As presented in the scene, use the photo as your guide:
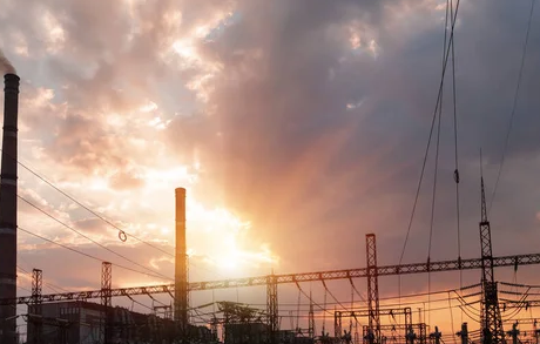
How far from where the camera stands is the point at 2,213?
219 ft

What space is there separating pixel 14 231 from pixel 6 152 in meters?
7.93

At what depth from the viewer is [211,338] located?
66190 millimetres

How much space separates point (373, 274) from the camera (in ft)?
157

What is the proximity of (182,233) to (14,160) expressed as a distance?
1821 centimetres

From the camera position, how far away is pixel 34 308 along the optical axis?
67032 mm

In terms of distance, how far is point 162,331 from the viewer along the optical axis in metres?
78.9

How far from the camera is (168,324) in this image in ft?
215

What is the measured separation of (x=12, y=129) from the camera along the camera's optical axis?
226 feet

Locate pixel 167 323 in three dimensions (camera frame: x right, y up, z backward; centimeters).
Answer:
(-955, -1408, -6504)

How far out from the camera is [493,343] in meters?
44.4

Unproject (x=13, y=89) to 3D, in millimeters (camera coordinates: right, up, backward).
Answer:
(-25959, 8314, -70630)

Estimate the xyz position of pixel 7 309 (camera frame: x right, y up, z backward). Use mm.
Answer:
(-26784, -14024, -71047)

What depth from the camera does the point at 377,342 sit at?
46193 mm
